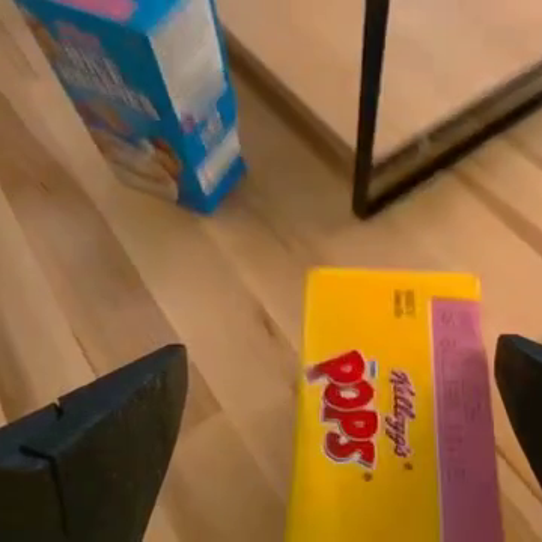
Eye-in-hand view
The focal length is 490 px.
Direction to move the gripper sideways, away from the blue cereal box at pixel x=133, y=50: right.
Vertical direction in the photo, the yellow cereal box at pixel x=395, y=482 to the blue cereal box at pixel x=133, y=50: up.
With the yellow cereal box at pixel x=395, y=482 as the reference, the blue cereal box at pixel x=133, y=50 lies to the left in the picture.
